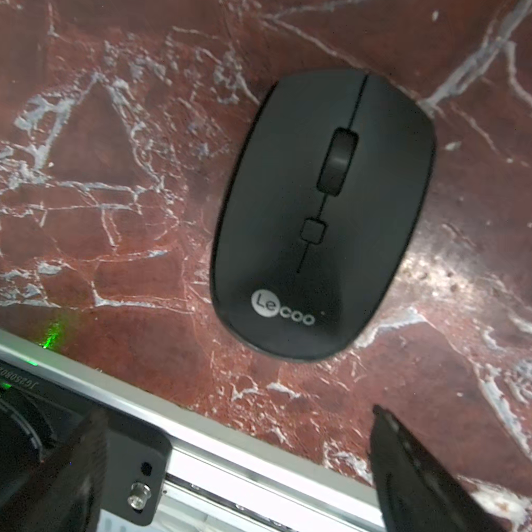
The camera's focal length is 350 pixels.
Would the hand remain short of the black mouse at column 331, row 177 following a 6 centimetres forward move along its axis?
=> no
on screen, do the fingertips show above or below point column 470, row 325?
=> below
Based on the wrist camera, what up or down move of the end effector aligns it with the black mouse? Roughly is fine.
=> up: 6 centimetres
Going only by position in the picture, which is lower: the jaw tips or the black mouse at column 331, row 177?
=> the jaw tips
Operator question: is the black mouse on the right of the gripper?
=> yes
